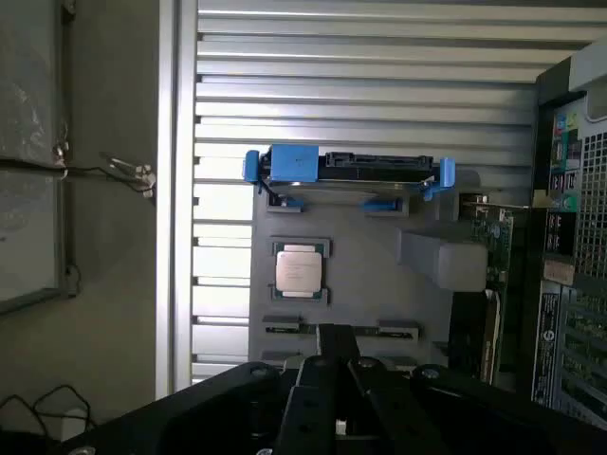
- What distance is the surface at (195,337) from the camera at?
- approximately 37.6 cm
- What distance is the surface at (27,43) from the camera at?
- approximately 103.3 cm
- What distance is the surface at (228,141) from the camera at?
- approximately 36.6 cm
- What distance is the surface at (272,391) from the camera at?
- approximately 10.2 cm
